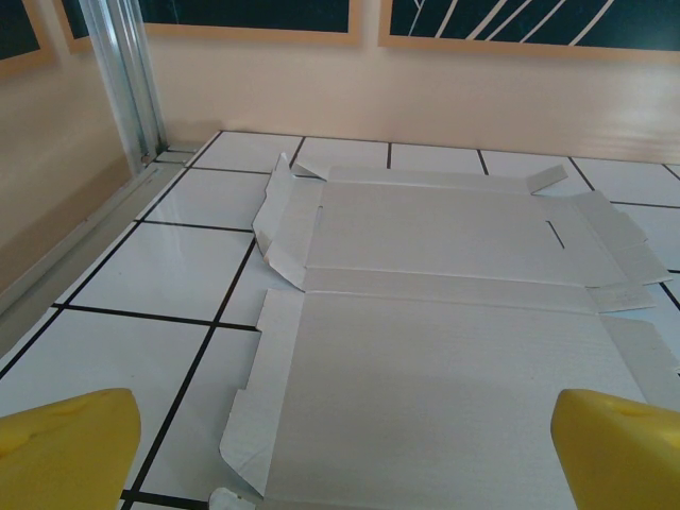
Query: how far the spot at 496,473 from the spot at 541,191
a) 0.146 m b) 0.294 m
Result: b
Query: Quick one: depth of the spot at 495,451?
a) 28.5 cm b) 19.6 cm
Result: b
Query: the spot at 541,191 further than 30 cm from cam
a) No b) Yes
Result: b
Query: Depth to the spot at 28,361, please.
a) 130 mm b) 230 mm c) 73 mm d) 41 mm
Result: b
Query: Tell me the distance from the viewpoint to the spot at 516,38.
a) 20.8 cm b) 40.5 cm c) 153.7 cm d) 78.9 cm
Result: b
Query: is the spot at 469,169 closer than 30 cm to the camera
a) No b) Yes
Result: a
